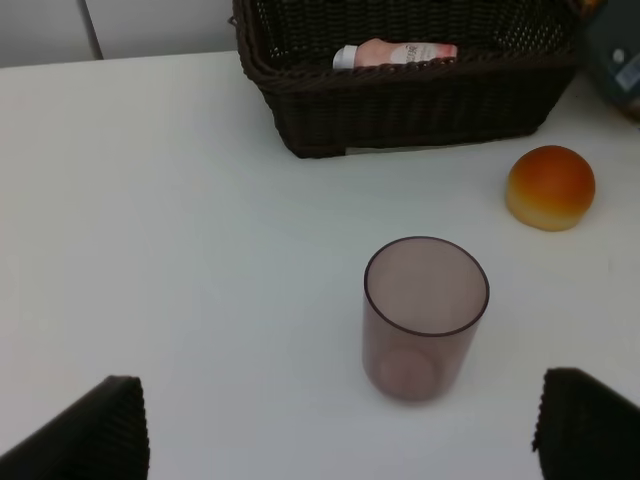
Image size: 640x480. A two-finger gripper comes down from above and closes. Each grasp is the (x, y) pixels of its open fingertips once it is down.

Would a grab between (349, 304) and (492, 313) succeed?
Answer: Yes

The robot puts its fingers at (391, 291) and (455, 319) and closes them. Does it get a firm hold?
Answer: No

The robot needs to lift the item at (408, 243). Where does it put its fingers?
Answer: [[345, 291], [498, 328]]

